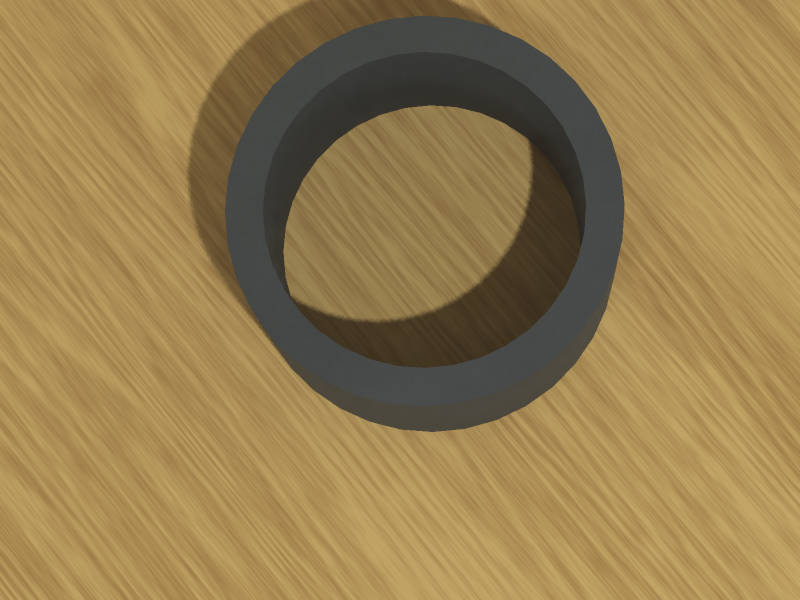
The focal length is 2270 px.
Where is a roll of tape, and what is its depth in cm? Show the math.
Pixel: (391, 83)
Edge pixels: (372, 421), (472, 22)
Span in pixels = √((472 - 372)² + (421 - 22)²) = 411 px
Actual span ≈ 10.1 cm
Depth = focal length · actual span / span in pixels = 2270 · 10.1 / 411 = 55.8 cm
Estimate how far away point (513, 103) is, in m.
0.56
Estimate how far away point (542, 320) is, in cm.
52.6
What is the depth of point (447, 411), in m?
0.54
